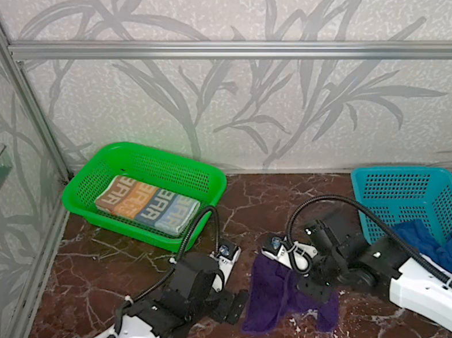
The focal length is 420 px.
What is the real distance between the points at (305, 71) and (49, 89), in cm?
64.1
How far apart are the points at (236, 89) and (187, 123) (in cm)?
17.3
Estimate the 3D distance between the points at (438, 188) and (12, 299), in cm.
110.7
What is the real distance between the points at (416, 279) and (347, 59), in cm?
66.0
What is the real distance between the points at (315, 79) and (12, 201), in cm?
80.0
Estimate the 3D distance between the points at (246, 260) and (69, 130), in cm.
60.5
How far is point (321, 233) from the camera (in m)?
0.635
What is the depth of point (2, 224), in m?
0.992
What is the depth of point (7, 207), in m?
1.001
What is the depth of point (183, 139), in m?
1.196
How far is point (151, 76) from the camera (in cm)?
104.3
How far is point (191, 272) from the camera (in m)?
0.643
